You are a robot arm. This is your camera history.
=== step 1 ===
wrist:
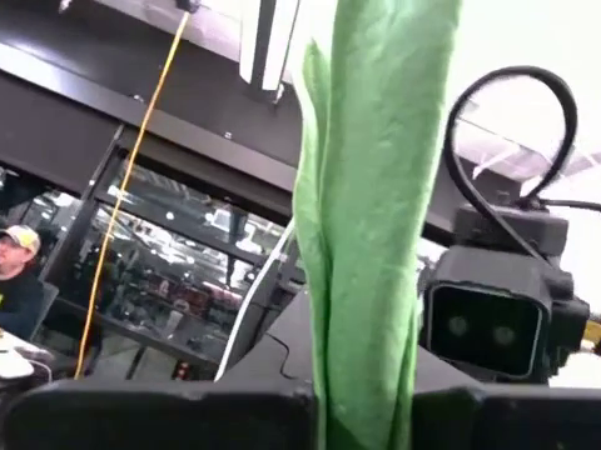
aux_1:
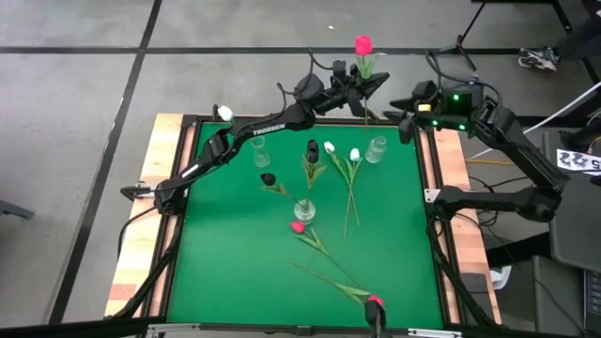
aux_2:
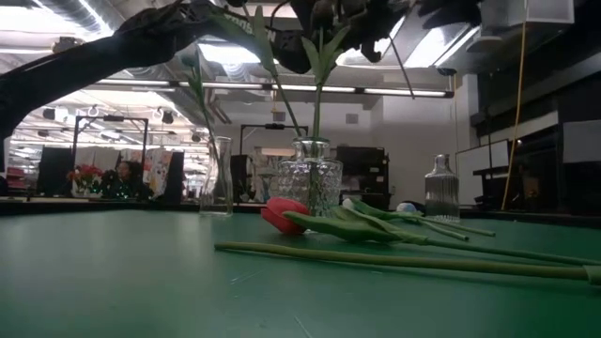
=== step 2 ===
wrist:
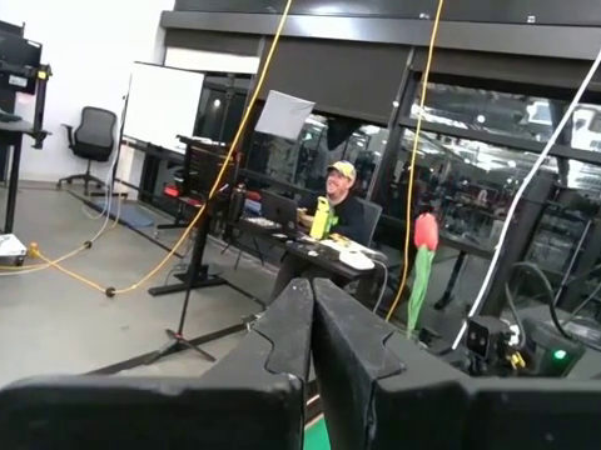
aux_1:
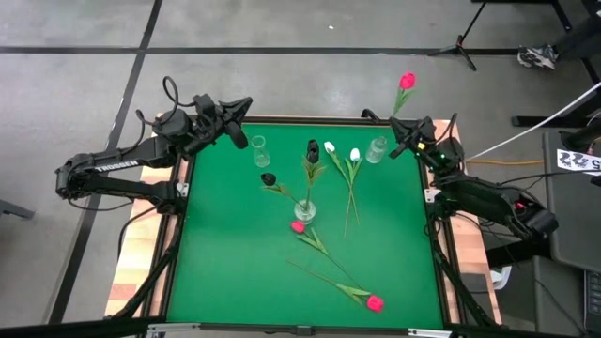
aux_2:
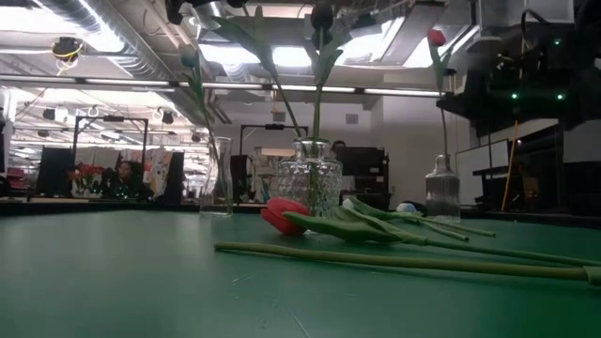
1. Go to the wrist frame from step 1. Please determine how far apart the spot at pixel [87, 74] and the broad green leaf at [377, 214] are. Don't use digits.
twelve feet
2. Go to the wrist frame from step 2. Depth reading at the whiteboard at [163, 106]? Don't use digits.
fourteen feet
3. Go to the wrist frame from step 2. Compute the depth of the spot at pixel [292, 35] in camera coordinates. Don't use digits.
twelve feet
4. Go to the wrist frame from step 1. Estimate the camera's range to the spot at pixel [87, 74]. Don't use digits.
ten feet
